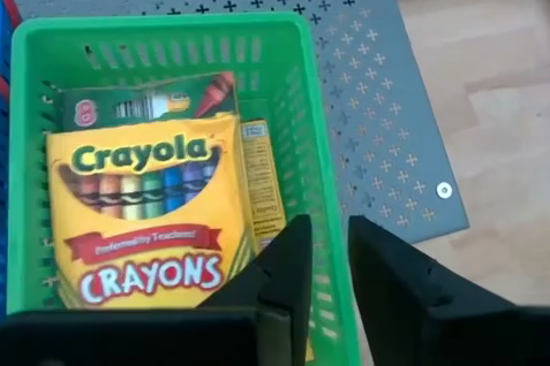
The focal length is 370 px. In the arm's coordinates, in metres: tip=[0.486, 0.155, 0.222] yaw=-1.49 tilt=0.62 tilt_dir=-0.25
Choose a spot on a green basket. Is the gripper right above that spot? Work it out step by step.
Green basket: pixel (156, 37)
Going straight down, the gripper lands at: (251, 243)
Offset right in the image: about -0.060 m
Offset up in the image: about 0.077 m
Image right, in the arm's axes = (cos(yaw), sin(yaw)) = (cos(-1.49), sin(-1.49)) = (0.081, -0.997)
Image up, in the arm's axes = (-sin(yaw), cos(yaw)) = (0.997, 0.081)
Move = offset right * image right + offset up * image up = -0.060 * (0.081, -0.997) + 0.077 * (0.997, 0.081) = (0.072, 0.066) m
New position = tip + move = (0.486, 0.155) + (0.072, 0.066) = (0.558, 0.221) m
Distance to move = sqrt(0.072^2 + 0.066^2) = 0.098 m
Lined up (within 0.02 m)? 0.098 >= 0.02, so no
